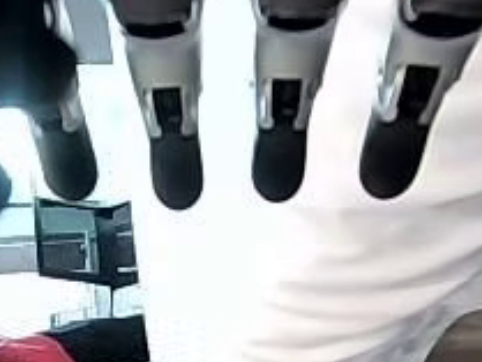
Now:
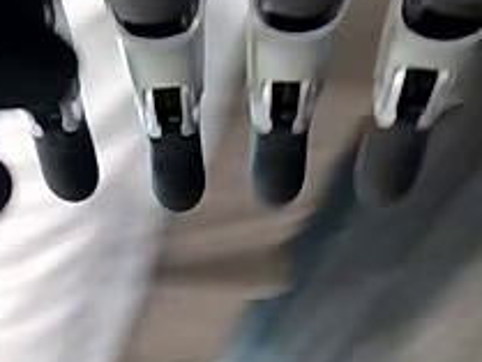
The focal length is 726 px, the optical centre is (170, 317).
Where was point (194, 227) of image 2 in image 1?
out of view
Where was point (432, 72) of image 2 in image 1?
on the gripper
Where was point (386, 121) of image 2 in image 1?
on the gripper
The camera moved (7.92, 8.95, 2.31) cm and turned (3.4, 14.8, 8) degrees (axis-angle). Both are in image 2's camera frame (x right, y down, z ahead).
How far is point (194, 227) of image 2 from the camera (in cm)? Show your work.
In image 1: out of view, so can't triangulate
Depth: about 62.3 cm
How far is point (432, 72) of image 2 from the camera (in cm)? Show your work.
In image 1: it moves with the camera, so can't triangulate
Depth: about 12.9 cm
